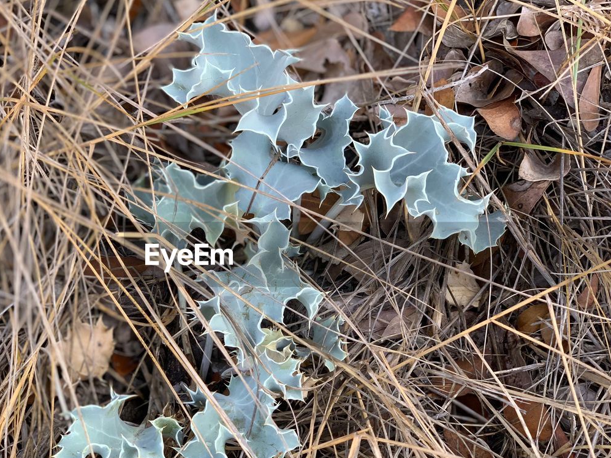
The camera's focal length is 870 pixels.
> In three-dimensional space, how far apart are the fallen brown leaf at <563, 65> and the silvery green foliage at <268, 268> in centimeters? Format: JSON
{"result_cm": 20.1}
> How far is the curled dead leaf at <591, 100> from where the picture was taken in centimeters? Format: JSON
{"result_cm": 50.1}
> What is the true 3D distance from the curled dead leaf at <591, 100> to the serrated leaf at <428, 175> in centimeters? Format: JSON
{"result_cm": 12.0}
> Counting whichever dimension is longest, which is bigger, the serrated leaf at <428, 175> or the curled dead leaf at <591, 100>? Format: JSON
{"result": "serrated leaf"}
